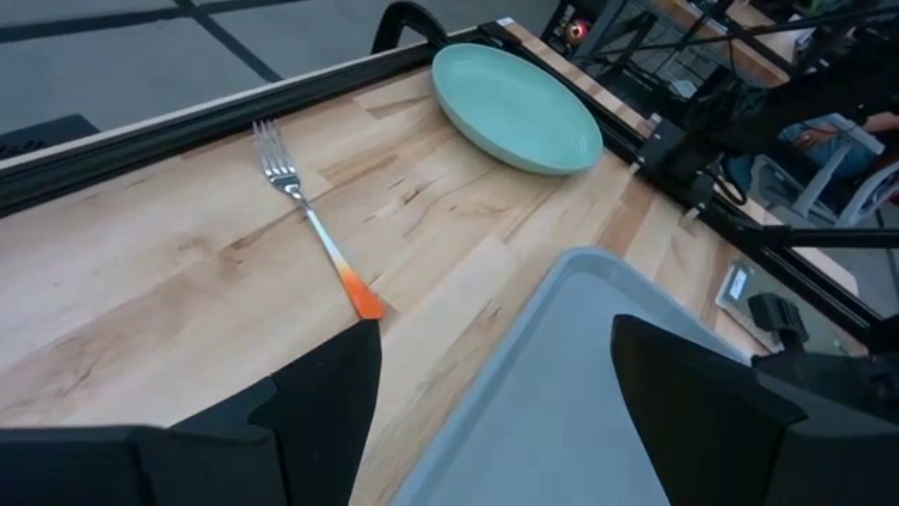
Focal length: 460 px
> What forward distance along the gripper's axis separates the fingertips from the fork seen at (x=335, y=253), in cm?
25.8 cm in the pointing direction.
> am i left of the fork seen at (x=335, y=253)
No
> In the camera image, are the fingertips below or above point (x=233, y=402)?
In the camera image, the fingertips are above point (x=233, y=402).
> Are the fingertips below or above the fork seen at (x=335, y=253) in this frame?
In the frame, the fingertips are below the fork seen at (x=335, y=253).
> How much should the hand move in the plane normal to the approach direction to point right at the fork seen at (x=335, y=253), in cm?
It's 10.9 cm to the left and 7.0 cm down.
